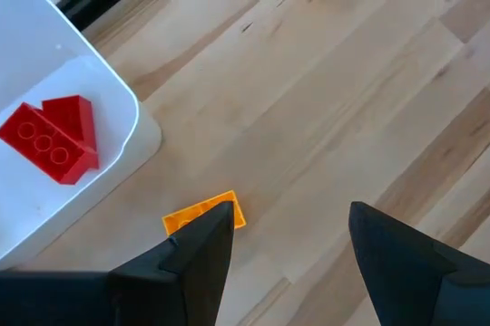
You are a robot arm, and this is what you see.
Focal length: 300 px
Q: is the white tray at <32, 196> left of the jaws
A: Yes
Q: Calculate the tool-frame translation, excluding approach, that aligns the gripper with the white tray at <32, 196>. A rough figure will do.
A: It's 226 mm to the left and 61 mm down.
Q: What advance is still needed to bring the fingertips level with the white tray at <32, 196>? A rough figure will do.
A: Estimated 141 mm.
